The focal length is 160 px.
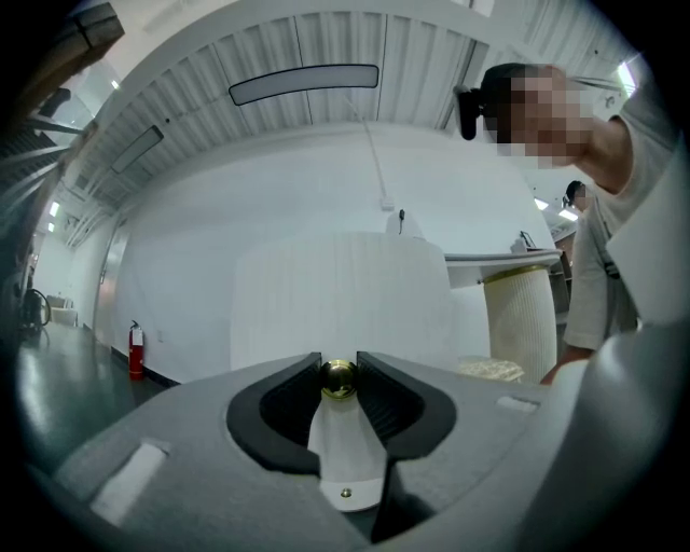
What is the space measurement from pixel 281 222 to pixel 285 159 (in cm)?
71.5

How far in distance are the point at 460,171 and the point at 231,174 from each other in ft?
7.036

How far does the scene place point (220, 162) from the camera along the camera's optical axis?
1.315 m

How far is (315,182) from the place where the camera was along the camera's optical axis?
1.130 metres

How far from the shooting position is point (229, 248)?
3.295ft

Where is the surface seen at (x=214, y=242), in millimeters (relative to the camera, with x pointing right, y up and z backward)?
(-967, 236, -1026)

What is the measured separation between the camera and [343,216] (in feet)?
3.396

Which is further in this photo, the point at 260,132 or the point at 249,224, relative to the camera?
the point at 260,132

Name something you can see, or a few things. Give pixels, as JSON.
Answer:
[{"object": "small brass knob", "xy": [339, 376]}, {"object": "red fire extinguisher", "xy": [135, 347]}]

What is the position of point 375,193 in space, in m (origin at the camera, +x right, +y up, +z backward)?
(0.233, 0.572, -1.083)

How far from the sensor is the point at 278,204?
1.087 meters

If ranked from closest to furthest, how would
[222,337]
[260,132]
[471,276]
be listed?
[471,276]
[222,337]
[260,132]

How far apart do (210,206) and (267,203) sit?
0.595 m

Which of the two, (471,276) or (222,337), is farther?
(222,337)

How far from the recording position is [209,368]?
0.785 m

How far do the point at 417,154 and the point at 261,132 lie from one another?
1744 millimetres

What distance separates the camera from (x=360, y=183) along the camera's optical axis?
1113 millimetres

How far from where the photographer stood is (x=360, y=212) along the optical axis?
1.039 meters
